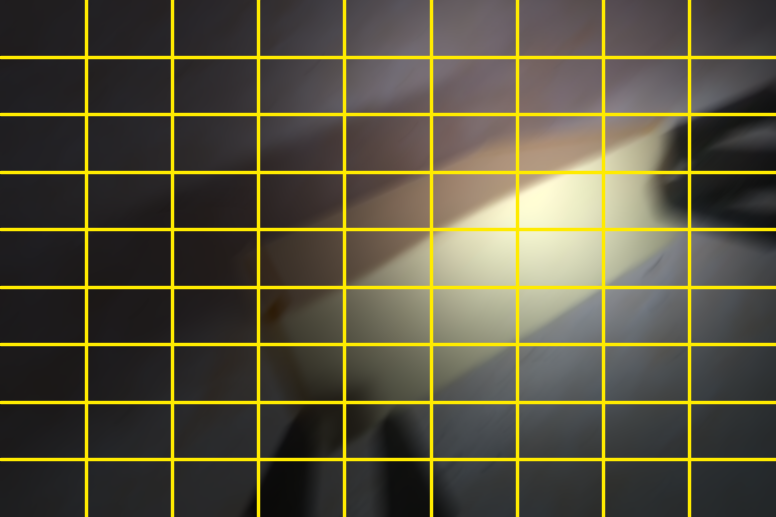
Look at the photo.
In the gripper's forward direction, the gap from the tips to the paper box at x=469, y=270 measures 1.2 in.
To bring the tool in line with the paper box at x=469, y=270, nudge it right.
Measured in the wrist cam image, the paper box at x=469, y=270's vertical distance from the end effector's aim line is 1.1 in up.
